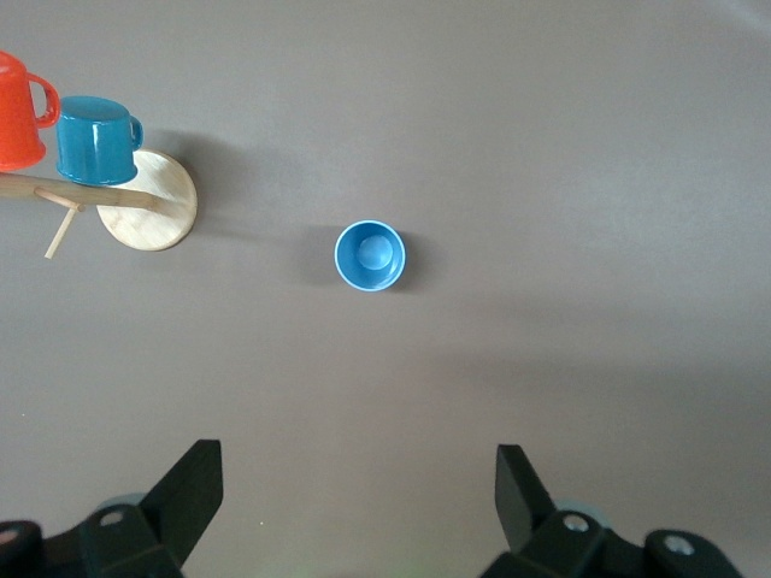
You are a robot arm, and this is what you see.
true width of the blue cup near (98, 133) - 8.7 cm
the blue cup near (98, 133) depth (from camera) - 45.6 cm
